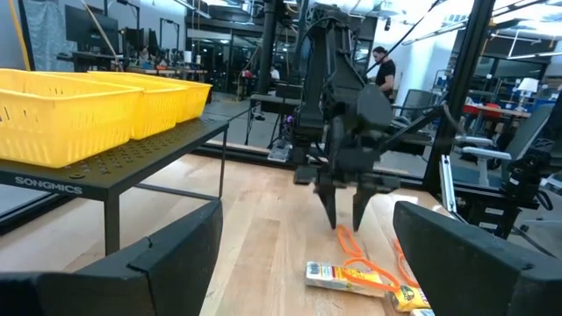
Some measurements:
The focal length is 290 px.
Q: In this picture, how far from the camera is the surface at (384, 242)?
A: about 47.8 cm
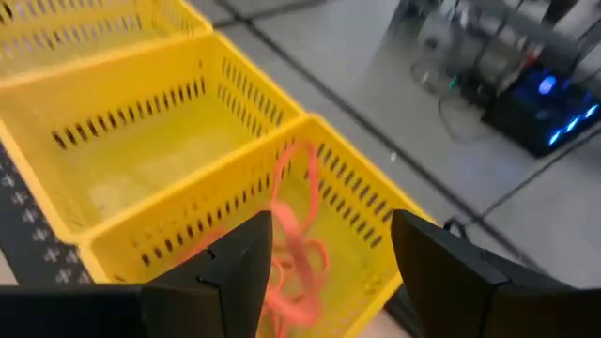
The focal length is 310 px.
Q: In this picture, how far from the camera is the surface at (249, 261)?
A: about 7.6 cm
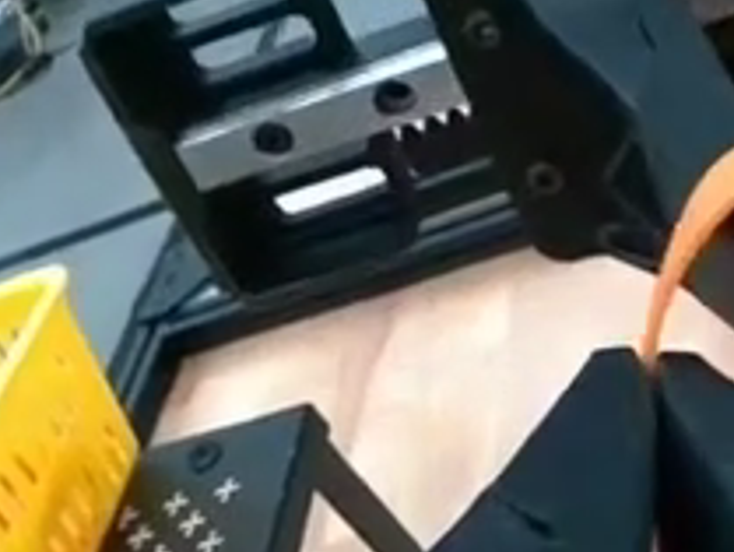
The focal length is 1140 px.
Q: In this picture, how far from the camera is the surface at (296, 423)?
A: about 30.2 cm
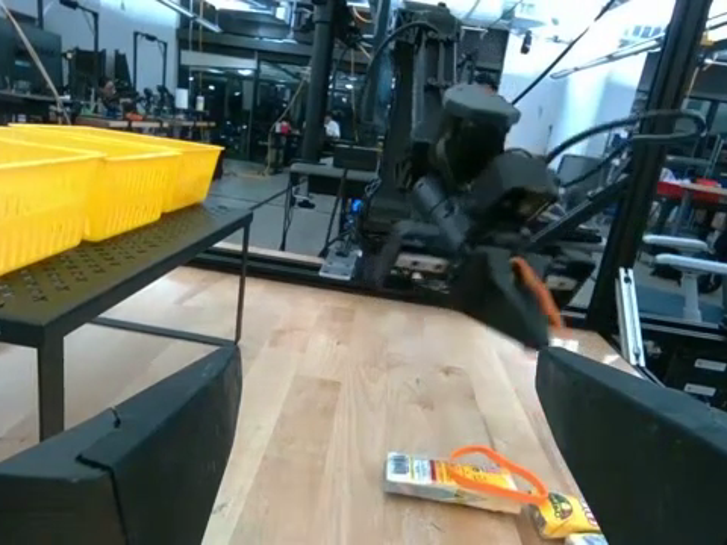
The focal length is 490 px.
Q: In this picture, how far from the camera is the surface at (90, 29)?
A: about 414.3 cm
